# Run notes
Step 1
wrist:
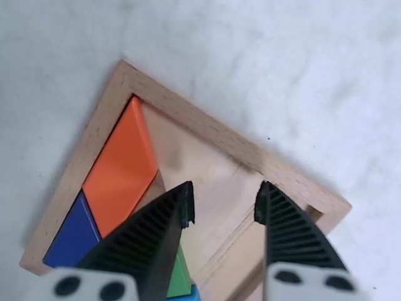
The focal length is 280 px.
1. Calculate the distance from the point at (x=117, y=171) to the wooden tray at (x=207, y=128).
0.05 m
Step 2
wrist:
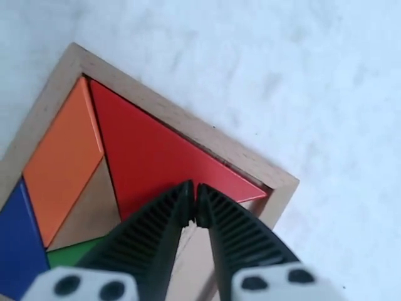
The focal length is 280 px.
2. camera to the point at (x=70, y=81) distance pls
0.13 m
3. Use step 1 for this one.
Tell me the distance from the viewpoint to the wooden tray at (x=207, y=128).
0.12 m
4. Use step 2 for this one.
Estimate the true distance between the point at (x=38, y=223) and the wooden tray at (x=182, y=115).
0.08 m
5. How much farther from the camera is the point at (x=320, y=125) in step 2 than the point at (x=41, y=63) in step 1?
0.03 m
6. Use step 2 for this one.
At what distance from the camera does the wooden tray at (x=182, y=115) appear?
0.13 m
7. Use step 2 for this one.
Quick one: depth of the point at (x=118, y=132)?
0.13 m
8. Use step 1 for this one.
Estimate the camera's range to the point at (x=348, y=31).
0.12 m
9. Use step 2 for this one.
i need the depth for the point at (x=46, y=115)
0.13 m
